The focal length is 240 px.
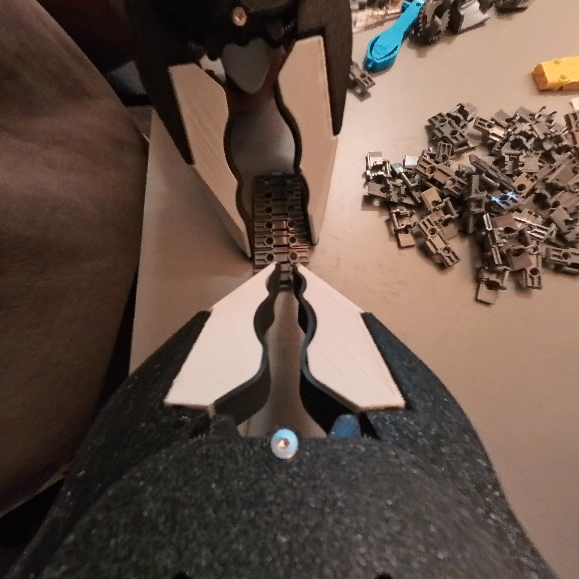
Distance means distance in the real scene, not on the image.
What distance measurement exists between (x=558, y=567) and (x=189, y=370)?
0.225 meters

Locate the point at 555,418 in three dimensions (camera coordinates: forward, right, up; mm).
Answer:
(148, 162, -79)

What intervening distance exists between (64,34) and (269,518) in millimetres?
290

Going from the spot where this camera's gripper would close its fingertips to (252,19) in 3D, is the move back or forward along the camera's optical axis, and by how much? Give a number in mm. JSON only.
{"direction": "back", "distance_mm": 46}

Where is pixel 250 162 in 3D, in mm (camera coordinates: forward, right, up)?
(193, -31, 100)

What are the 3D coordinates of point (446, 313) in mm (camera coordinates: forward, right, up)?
(164, 106, -16)

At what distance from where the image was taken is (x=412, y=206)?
18.1 centimetres

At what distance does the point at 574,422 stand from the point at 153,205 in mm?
314

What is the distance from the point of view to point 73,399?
135 mm

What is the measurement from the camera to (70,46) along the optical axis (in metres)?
0.167

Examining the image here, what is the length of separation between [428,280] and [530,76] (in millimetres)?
209

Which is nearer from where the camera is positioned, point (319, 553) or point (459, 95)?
point (319, 553)

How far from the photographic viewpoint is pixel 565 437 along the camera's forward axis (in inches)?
5.74

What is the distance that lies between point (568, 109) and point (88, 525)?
0.359m

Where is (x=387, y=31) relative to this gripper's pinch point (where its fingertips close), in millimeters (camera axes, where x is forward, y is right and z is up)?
(56, 85, 207)

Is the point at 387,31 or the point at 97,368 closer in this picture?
the point at 97,368

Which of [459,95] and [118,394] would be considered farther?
[459,95]

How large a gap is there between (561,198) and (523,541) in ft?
0.737

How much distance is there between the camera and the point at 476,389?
6.02 inches

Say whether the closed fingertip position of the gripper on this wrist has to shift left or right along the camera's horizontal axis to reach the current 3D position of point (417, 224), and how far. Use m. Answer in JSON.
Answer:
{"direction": "right", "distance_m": 0.089}

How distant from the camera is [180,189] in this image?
0.188m

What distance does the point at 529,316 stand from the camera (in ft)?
0.532

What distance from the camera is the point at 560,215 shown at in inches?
6.62

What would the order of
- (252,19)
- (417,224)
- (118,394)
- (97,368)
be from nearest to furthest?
(118,394), (252,19), (97,368), (417,224)

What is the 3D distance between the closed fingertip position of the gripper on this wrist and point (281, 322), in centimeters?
3.9

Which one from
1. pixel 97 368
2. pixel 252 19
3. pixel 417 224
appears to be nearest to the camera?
pixel 252 19

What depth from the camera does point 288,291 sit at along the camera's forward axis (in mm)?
169
